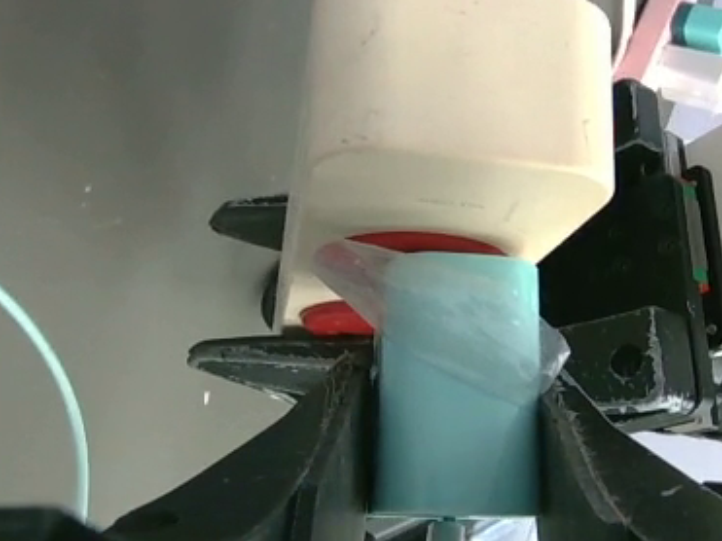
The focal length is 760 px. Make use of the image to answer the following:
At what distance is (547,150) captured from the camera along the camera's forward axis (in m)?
0.106

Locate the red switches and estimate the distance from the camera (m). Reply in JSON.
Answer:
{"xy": [401, 244], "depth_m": 0.132}

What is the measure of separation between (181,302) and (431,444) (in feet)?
0.908

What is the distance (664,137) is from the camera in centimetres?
18.6

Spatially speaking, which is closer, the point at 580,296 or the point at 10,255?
the point at 580,296

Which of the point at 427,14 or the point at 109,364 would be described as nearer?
the point at 427,14

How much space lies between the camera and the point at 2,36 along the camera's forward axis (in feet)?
0.898

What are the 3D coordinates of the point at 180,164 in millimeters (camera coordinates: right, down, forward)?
(-79, -47, 347)

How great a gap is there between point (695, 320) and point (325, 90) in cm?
10.3

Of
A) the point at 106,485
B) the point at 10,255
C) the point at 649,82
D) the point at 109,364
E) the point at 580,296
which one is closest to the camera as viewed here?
the point at 580,296

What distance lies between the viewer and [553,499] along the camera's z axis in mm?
109

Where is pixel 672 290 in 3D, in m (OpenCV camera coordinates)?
(0.072, 0.005, 0.168)

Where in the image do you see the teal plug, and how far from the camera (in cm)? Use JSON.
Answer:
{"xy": [462, 374], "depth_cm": 12.2}

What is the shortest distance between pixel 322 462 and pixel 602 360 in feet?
0.297

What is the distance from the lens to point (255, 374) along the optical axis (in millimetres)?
200

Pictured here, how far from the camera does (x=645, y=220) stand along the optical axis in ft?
0.582

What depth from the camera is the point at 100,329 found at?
349mm

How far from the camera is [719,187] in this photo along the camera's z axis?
0.577 ft
